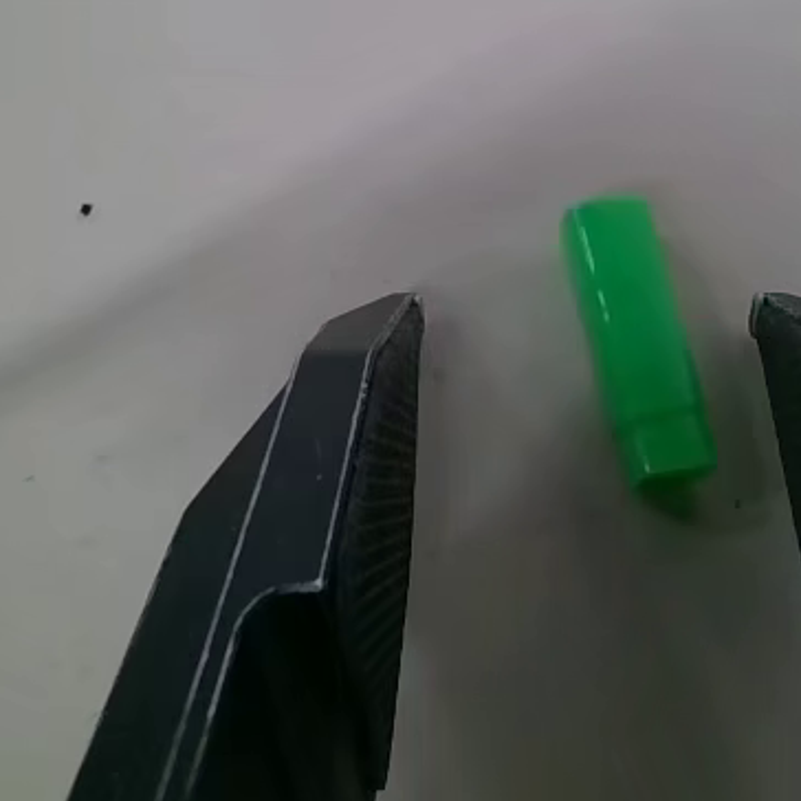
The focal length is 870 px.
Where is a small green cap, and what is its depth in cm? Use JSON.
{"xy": [637, 333], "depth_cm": 9.7}
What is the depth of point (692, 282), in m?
0.11
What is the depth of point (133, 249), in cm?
11.1
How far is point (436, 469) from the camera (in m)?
0.10
